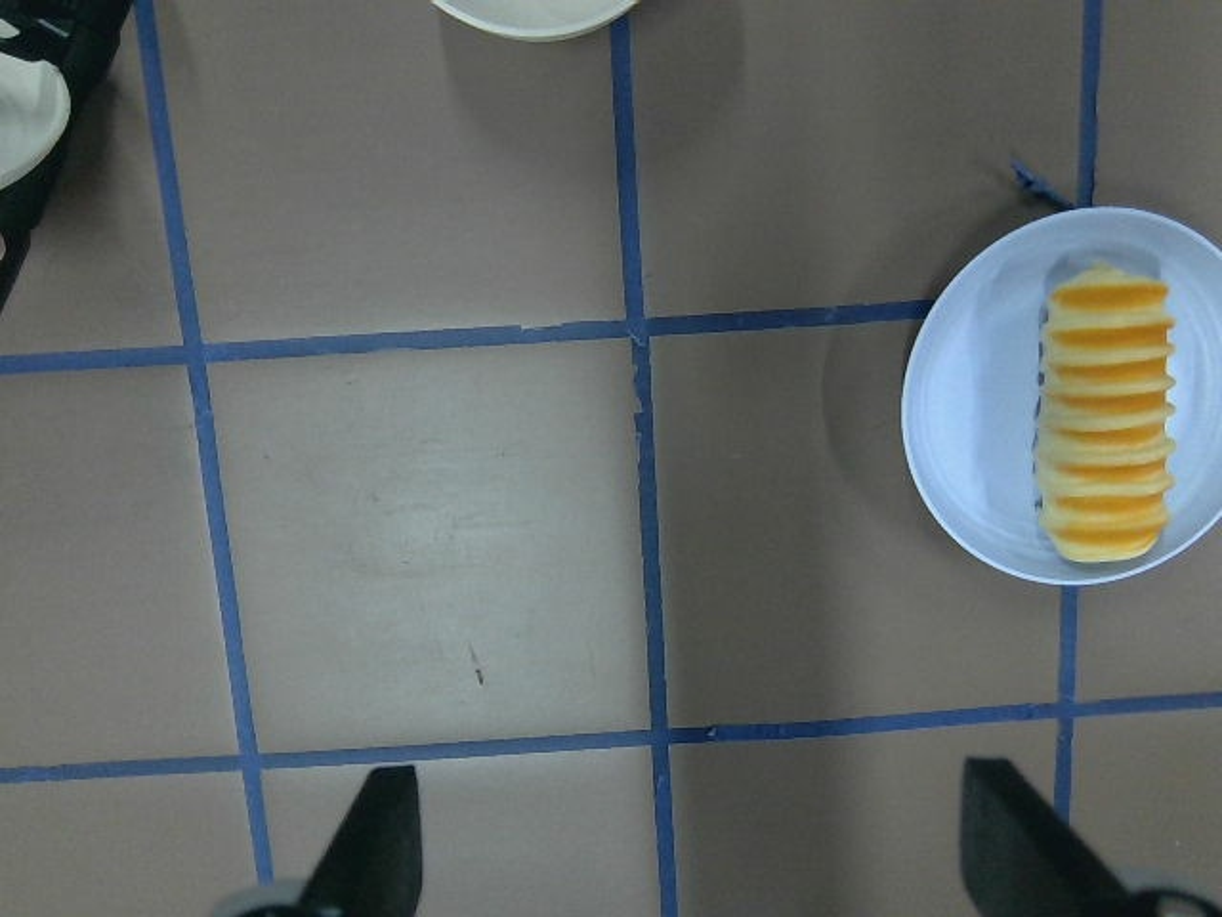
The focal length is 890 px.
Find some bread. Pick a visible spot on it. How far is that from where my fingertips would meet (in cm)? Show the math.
Where the fingertips would meet: at (684, 779), depth ≈ 16.0 cm
Bread: at (1104, 425), depth ≈ 44.6 cm
Forward = object depth − fingertip depth = 44.6 − 16.0 = 28.6 cm
Right of the fingertips ≈ 23.4 cm
Down from the fingertips ≈ -7.6 cm
Total distance = √(forward² + right² + down²) = √(28.6² + 23.4² + (-7.6)²) = 37.7 cm
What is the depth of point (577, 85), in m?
0.457
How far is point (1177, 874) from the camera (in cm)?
54.5
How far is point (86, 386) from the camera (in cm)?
47.9
